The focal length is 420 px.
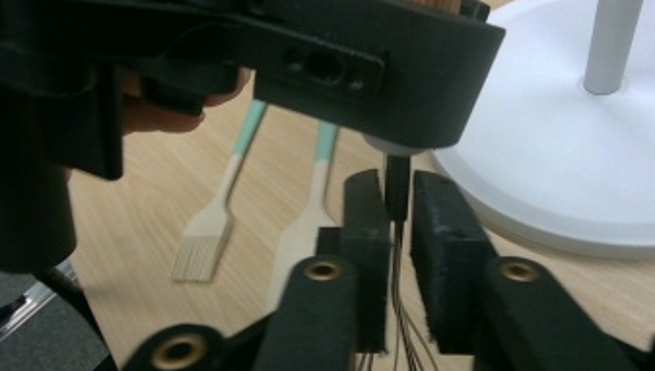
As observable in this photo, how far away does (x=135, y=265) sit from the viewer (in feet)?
0.962

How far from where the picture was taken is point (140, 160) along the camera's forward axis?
0.364 metres

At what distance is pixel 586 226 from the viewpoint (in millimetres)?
187

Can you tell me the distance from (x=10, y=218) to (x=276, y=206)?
14.9 cm

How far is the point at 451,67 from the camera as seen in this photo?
89mm

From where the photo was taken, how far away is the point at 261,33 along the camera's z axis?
86 millimetres

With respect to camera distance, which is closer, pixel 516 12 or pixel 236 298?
pixel 236 298

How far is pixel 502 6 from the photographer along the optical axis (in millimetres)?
297

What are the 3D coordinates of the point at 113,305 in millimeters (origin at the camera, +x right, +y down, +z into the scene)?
(-135, 76, 279)

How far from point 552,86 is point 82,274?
0.334 m

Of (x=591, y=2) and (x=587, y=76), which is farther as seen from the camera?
(x=591, y=2)

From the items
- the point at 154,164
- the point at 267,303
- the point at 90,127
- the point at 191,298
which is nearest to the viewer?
the point at 90,127

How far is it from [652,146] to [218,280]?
0.811 ft

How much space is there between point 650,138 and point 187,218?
11.11 inches

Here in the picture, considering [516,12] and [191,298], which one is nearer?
[191,298]

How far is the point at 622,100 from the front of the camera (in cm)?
21.8

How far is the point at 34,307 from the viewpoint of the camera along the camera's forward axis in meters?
1.203

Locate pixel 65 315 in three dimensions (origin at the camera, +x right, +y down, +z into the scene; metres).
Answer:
(-0.687, 0.342, 1.163)

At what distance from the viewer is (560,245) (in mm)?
192

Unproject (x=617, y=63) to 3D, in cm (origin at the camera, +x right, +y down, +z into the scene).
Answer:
(15.1, -6.4, 20.7)

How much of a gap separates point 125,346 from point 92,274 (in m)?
0.071

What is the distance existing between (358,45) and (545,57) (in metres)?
0.219

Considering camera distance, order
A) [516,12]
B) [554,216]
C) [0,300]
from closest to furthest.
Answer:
[554,216], [516,12], [0,300]
